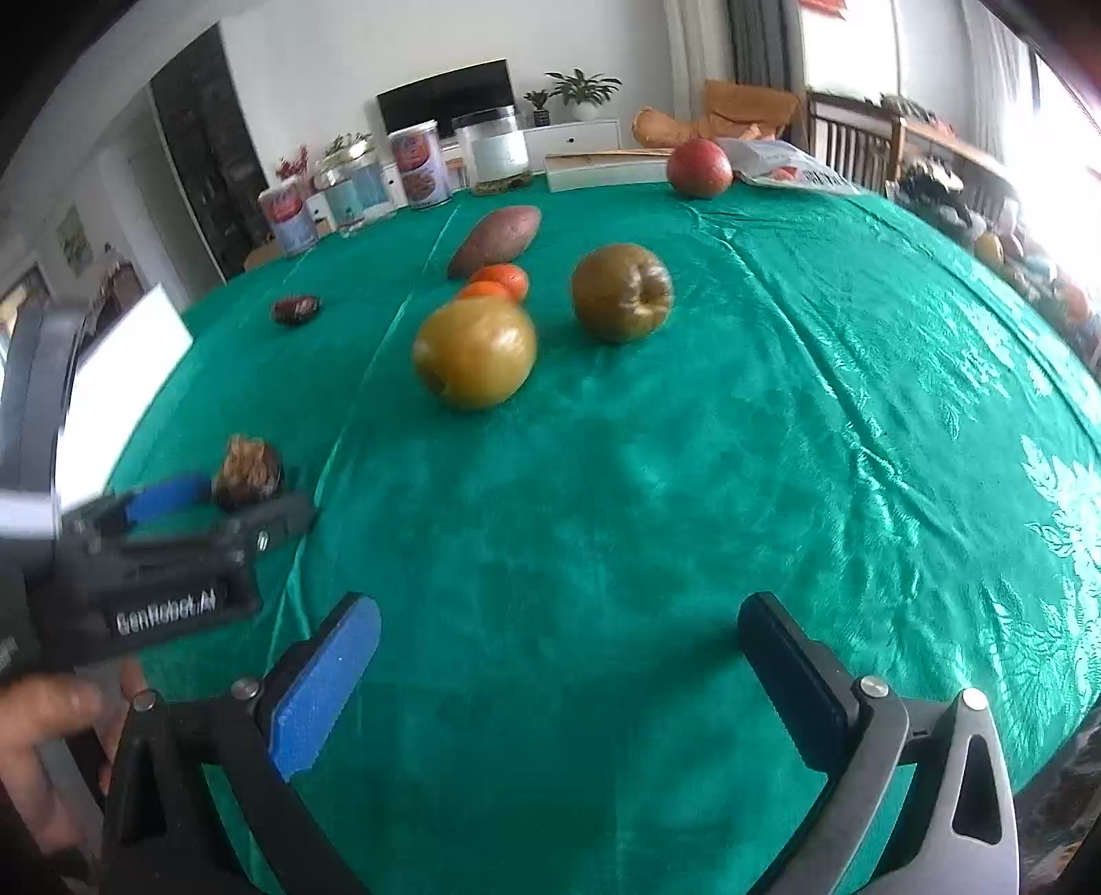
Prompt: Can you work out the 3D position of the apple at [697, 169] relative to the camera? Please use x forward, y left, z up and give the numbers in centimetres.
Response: [31.1, -13.3, 28.8]

